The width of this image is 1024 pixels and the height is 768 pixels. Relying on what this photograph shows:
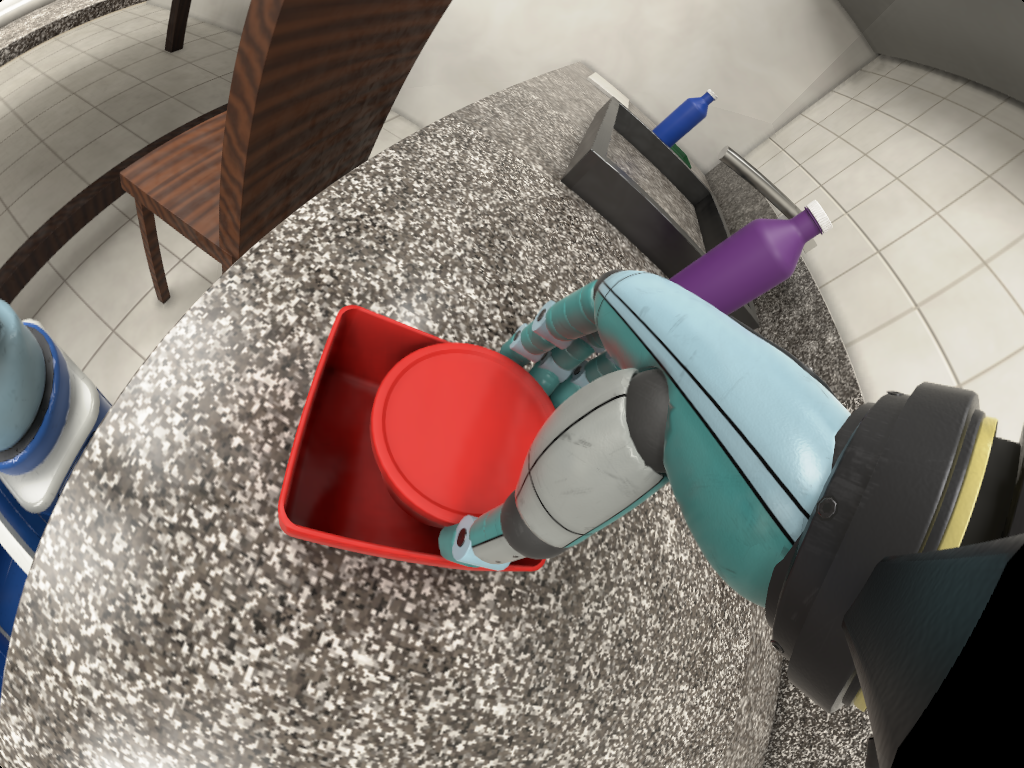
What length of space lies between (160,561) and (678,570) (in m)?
0.463

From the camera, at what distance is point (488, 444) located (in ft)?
0.633

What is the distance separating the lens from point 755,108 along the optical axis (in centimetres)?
134.5

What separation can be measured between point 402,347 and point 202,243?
70.6cm

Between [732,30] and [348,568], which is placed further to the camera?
[732,30]

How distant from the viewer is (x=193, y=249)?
0.975 m

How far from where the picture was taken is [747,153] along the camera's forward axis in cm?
155.4

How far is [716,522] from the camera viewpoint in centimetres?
6.1

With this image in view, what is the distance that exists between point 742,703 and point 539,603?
1.397ft

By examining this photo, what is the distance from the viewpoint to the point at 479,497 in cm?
17.6

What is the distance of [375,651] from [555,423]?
0.672ft

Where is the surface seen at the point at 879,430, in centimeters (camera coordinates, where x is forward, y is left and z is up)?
(4.1, -5.8, -0.7)

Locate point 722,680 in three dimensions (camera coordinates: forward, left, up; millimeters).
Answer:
(339, -271, -382)

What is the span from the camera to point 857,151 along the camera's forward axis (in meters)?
0.842

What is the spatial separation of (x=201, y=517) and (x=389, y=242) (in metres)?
0.273

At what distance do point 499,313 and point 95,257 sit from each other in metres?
1.530

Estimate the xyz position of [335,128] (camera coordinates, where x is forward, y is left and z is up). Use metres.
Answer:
(0.580, 0.344, 0.498)

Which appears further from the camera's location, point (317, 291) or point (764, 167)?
point (764, 167)

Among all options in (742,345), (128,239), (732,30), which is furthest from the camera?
(732,30)

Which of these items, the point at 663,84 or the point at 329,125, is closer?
the point at 329,125

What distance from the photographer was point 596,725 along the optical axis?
0.237 meters

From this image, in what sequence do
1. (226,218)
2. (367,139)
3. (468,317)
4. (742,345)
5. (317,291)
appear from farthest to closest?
(367,139) > (226,218) > (468,317) > (317,291) > (742,345)

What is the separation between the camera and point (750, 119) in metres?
1.403
